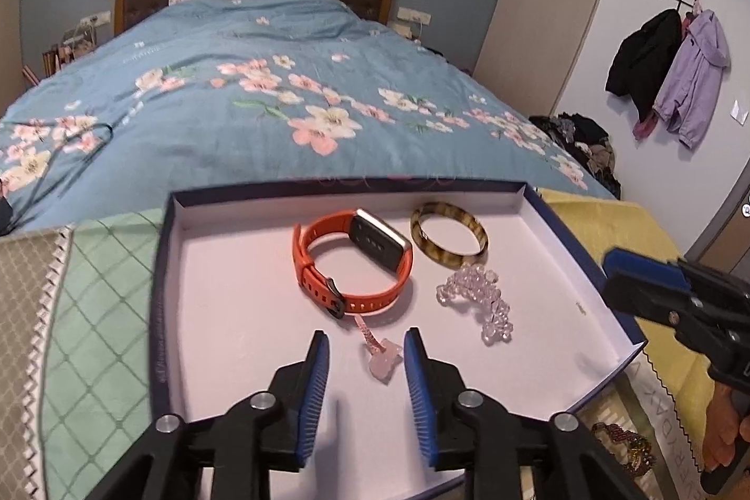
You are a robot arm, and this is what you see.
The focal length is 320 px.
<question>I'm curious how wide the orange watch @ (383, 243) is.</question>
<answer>~7 cm.</answer>
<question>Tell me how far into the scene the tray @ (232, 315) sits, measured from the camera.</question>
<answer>~16 cm.</answer>
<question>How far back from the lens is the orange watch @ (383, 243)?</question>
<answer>~19 cm.</answer>
